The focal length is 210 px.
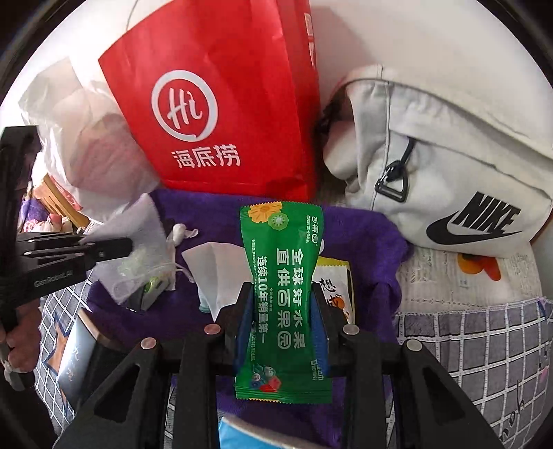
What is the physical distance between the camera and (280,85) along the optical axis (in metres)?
0.141

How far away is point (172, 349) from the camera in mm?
66

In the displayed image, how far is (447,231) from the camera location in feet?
0.558

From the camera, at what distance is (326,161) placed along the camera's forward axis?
0.217m

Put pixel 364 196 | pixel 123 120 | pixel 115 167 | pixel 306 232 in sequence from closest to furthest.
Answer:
1. pixel 306 232
2. pixel 364 196
3. pixel 115 167
4. pixel 123 120

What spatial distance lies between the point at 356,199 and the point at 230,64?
18.4 centimetres

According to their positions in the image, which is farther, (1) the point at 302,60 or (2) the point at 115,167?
(2) the point at 115,167

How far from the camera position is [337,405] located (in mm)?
122

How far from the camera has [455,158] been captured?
0.424 ft

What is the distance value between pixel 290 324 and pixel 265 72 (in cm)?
17.9

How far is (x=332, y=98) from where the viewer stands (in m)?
0.200

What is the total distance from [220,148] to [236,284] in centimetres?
13.9

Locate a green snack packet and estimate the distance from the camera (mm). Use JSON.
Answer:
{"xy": [283, 297], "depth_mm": 110}

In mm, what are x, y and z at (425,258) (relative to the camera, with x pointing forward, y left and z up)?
(204, -167, -27)

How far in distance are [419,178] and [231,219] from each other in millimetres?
216

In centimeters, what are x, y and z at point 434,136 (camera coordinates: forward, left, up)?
(13.0, -12.9, 8.3)

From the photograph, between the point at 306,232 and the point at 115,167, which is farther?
the point at 115,167

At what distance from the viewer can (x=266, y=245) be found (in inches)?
4.72
